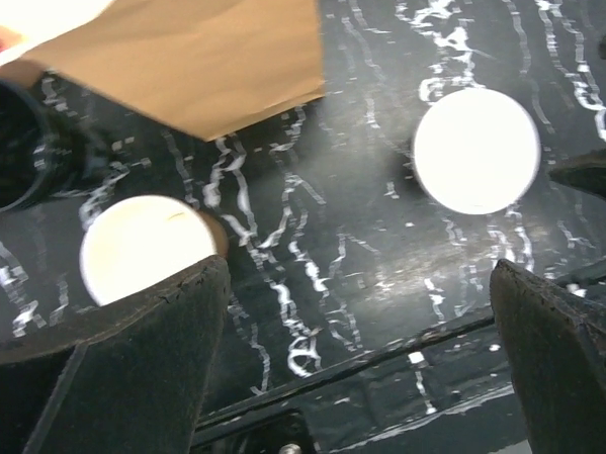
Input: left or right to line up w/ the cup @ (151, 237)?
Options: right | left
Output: left
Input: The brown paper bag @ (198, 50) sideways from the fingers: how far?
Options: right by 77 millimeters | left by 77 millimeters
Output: left by 77 millimeters
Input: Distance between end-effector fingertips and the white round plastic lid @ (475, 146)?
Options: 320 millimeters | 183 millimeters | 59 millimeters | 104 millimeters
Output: 183 millimeters
